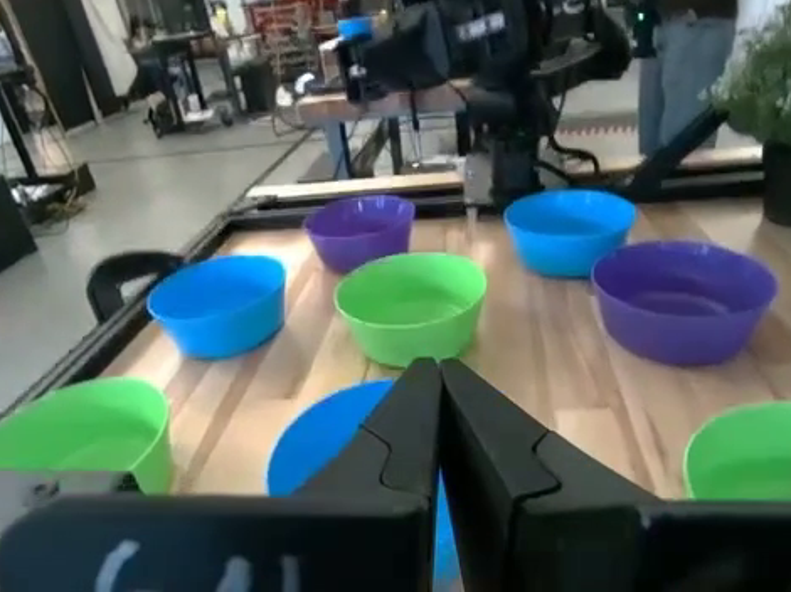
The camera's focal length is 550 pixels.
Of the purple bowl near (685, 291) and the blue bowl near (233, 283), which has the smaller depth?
purple bowl
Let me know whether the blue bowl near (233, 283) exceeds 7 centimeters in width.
Yep
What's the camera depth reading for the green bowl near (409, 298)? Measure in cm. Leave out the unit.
49.5
